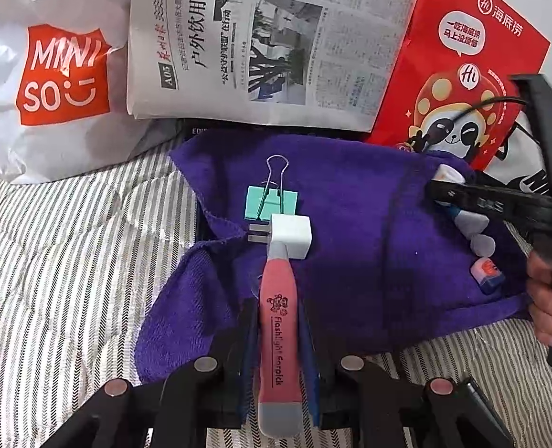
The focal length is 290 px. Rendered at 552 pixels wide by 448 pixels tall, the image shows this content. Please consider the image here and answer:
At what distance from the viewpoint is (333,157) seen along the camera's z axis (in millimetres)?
296

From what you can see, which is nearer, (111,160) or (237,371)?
(237,371)

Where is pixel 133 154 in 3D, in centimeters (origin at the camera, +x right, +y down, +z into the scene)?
(-14.5, -7.2, 27.0)

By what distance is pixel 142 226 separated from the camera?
8.84 inches

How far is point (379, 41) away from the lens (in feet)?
0.787

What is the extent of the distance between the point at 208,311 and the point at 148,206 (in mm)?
131

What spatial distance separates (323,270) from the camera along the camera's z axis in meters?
0.220

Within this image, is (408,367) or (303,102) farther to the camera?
(303,102)

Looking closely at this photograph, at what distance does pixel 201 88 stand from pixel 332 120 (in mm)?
146

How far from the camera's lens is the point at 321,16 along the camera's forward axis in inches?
8.61

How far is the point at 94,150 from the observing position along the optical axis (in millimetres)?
228

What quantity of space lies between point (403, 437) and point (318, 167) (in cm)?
26.8

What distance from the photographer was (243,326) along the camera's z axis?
3.73 inches

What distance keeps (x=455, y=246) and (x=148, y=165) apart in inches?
12.91

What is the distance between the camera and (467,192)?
0.593 feet

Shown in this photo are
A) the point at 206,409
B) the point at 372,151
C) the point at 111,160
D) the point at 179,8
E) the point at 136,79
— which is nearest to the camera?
the point at 206,409

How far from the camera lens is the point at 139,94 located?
0.153 meters

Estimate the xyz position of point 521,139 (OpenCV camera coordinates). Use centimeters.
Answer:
(37.1, -13.2, 31.7)

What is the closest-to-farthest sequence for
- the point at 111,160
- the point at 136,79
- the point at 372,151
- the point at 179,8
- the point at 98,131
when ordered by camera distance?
1. the point at 136,79
2. the point at 179,8
3. the point at 98,131
4. the point at 111,160
5. the point at 372,151

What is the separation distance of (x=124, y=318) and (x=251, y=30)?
247 millimetres

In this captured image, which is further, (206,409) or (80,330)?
(80,330)

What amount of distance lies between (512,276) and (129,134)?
1.363ft

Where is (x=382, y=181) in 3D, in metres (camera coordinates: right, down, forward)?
(0.119, -0.048, 0.312)
